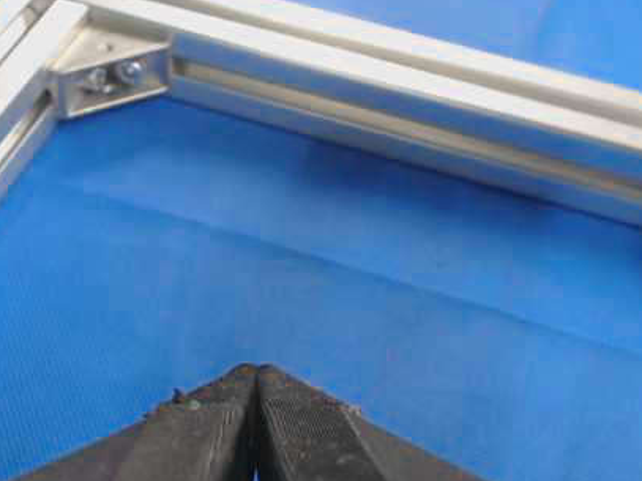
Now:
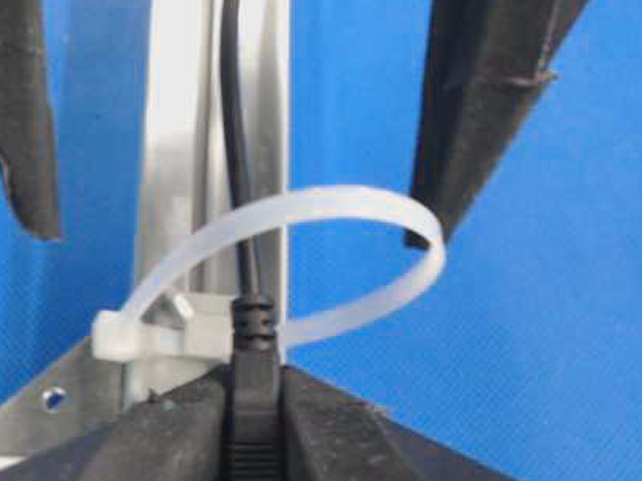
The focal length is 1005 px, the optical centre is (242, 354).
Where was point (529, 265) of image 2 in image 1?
out of view
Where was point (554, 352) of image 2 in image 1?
out of view
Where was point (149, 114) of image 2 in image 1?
out of view
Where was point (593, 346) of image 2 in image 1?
out of view
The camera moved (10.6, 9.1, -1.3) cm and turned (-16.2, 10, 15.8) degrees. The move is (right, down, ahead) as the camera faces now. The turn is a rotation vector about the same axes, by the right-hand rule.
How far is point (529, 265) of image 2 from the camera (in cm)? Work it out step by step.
In image 1: out of view, so can't triangulate
Estimated depth ~ 22.5 cm
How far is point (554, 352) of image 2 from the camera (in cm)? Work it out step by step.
In image 1: out of view, so can't triangulate
Estimated depth ~ 21.6 cm
